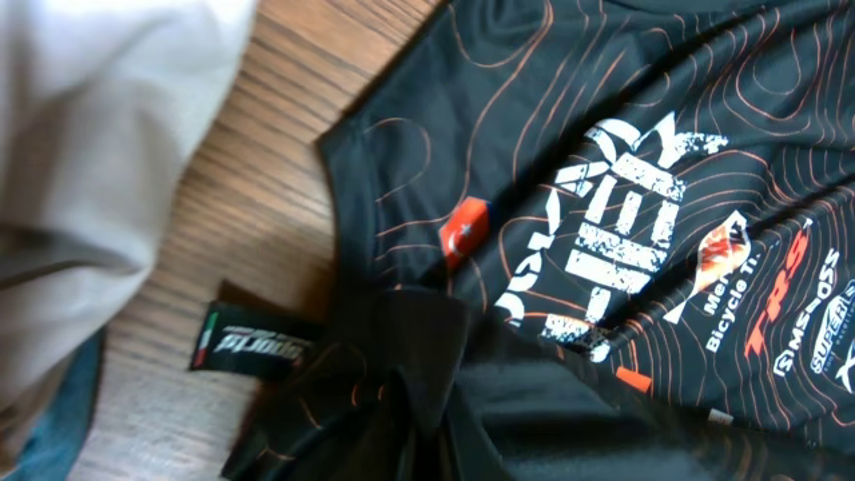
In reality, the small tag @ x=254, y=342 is 2.6 cm wide.
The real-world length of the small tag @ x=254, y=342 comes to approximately 4.0 cm.
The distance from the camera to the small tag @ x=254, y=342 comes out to 17.5 cm.
